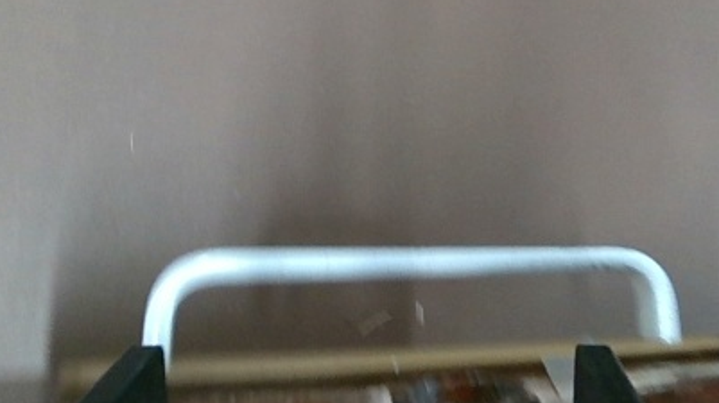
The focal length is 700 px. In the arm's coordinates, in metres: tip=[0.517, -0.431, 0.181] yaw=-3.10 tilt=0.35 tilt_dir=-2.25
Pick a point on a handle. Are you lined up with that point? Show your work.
Handle: pixel (409, 274)
Where the gripper would land: (307, 289)
Error right in the picture ≈ 0.053 m
Error up in the picture ≈ 0.005 m
Picture right, in the arm's axes = (cos(yaw), sin(yaw)) = (cos(-3.10), sin(-3.10)) = (-0.999, -0.042)
Picture up, in the arm's axes = (-sin(yaw), cos(yaw)) = (0.042, -0.999)
Move = error right × picture right + error up × picture up = 0.053 × (-0.999, -0.042) + 0.005 × (0.042, -0.999) = (-0.053, -0.007) m
Goal = tip + move = (0.517, -0.431) + (-0.053, -0.007) = (0.464, -0.438) m
Length of the move = √((-0.053)² + (-0.007)²) = 0.053 m
Lined up (within 0.02 m)? 0.053 ≥ 0.02, so no
